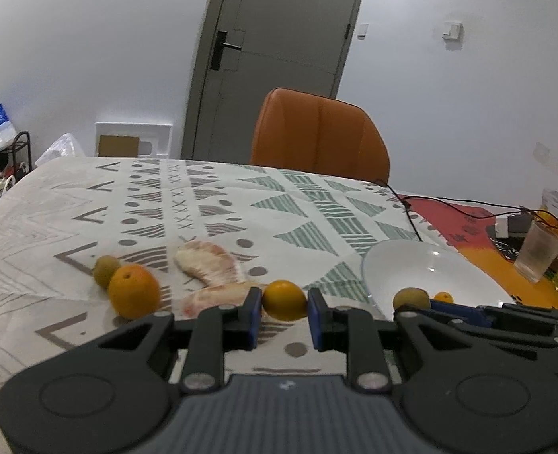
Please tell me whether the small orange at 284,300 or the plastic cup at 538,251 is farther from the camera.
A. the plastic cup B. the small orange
A

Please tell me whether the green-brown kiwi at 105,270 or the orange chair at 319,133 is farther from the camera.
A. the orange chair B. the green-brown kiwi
A

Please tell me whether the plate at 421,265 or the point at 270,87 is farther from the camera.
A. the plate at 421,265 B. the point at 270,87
B

